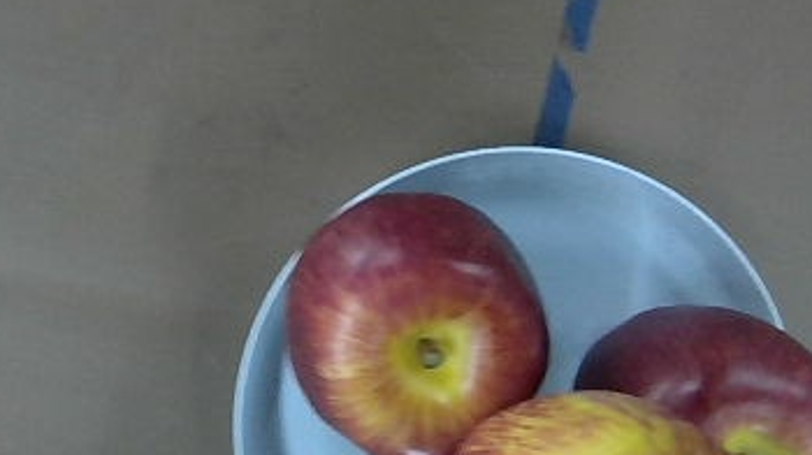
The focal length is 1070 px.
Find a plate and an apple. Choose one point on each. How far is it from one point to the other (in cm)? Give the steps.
Plate: pixel (611, 240), depth ≈ 35.1 cm
Apple: pixel (421, 333), depth ≈ 28.8 cm
Gap across the image ≈ 7.1 cm
Depth gap = 35.1 - 28.8 = 6.3 cm
Distance = sqrt(gap across the image^2 + depth gap^2) = sqrt(7.1^2 + 6.3^2) = 9.5 cm
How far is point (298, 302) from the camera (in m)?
0.303
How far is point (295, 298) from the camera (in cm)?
30.5
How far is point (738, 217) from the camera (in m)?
0.358
